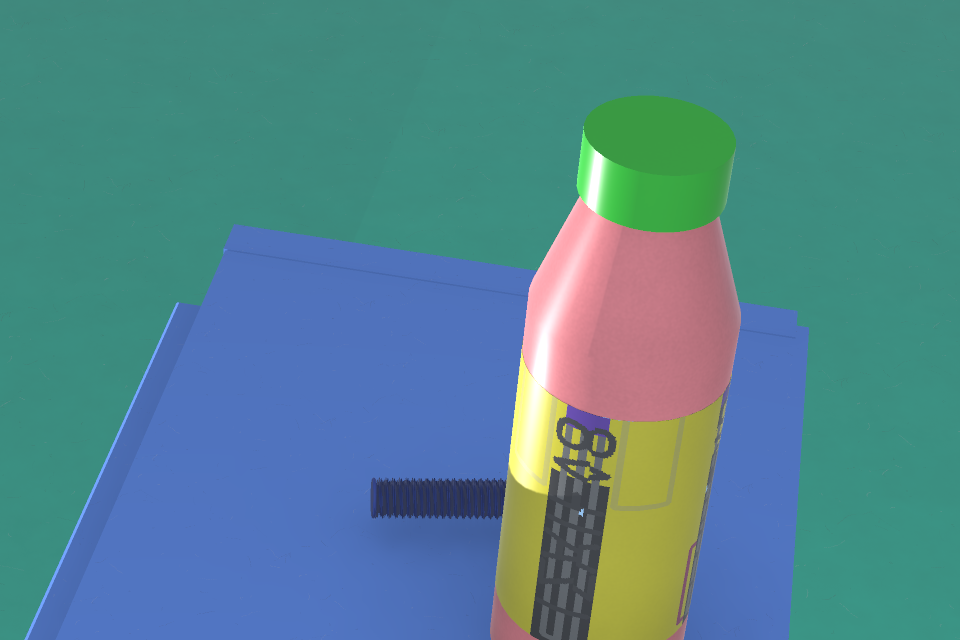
Q: closer one? the spot at pixel (294, 392) / the spot at pixel (432, 215)
[a] the spot at pixel (294, 392) [b] the spot at pixel (432, 215)
A: [a] the spot at pixel (294, 392)
Q: Find the depth of the bottle seen at (622, 385).
[a] 473 mm [b] 836 mm
A: [a] 473 mm
Q: Please tell me the depth of the spot at pixel (515, 450) as seen from the camera.
[a] 504 mm [b] 257 mm
A: [a] 504 mm
Q: From this vantage point, how far off is the spot at pixel (5, 111)?
[a] 1709 mm [b] 920 mm [c] 5890 mm [d] 3172 mm
A: [d] 3172 mm
Q: Estimate, in the real 3D scene, the distance from the spot at pixel (437, 496) to the bottle seen at (622, 385).
[a] 158 mm [b] 409 mm [c] 254 mm [d] 98 mm
A: [d] 98 mm
Q: What's the range from the camera to the spot at pixel (437, 496)?
[a] 789 mm [b] 559 mm
A: [b] 559 mm
Q: The spot at pixel (741, 365) — depth?
[a] 179 mm [b] 95 mm [c] 337 mm [d] 633 mm
A: [d] 633 mm
Q: For this image, determine the depth of the spot at pixel (745, 235).
[a] 3075 mm [b] 5061 mm
A: [a] 3075 mm
